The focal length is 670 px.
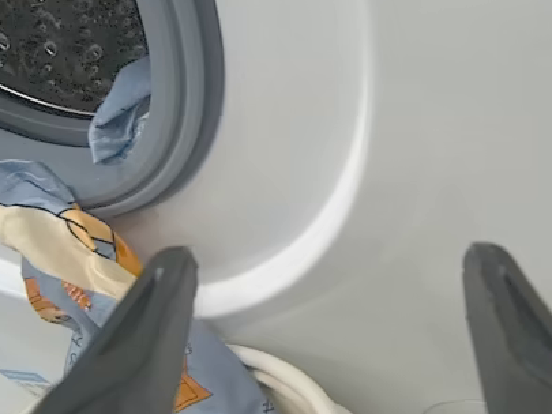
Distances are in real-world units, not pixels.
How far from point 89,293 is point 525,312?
322 mm

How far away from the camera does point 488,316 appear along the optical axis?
0.287 feet

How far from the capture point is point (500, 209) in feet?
0.853

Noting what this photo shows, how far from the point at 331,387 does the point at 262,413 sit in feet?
0.167

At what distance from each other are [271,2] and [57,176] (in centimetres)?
21.8

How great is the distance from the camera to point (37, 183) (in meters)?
0.385

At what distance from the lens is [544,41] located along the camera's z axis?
0.199 m

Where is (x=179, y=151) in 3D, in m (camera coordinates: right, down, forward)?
(-0.048, -0.027, 0.333)

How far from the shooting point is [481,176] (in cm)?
25.1

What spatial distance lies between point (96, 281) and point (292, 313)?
0.108 m

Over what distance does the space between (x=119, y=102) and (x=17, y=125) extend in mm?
130

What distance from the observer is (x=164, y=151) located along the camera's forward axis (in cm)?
33.8

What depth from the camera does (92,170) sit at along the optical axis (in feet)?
1.324

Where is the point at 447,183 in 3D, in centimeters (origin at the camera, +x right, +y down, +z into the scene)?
(6.7, -0.9, 26.0)

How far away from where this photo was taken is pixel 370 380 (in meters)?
0.410

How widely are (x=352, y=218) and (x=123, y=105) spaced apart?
5.63 inches

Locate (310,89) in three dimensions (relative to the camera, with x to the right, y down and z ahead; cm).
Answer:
(1.4, -4.8, 27.3)

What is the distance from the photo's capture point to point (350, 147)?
0.278 m
